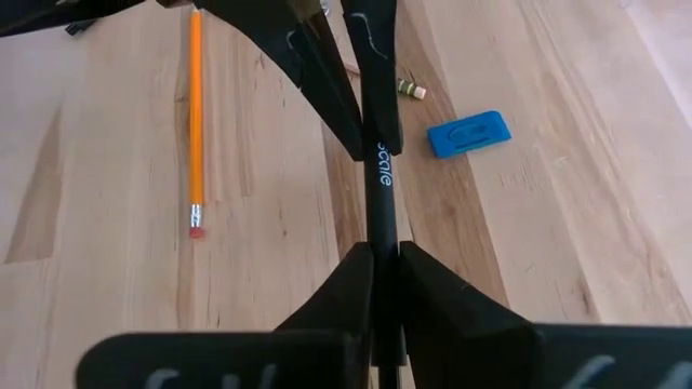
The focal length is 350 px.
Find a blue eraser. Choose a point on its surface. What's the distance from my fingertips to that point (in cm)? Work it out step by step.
Where the fingertips would meet: pixel (387, 254), depth ≈ 10.9 cm
Blue eraser: pixel (466, 132), depth ≈ 21.5 cm
Ahead = object depth − fingertip depth = 21.5 − 10.9 = 10.6 cm
Right of the fingertips ≈ 5.9 cm
Down from the fingertips ≈ -5.7 cm
Straight-line distance = √(ahead² + right² + down²) = √(10.6² + 5.9² + (-5.7)²) = 13.4 cm
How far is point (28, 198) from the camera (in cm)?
23.5
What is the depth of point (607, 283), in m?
0.187
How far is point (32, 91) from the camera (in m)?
0.264
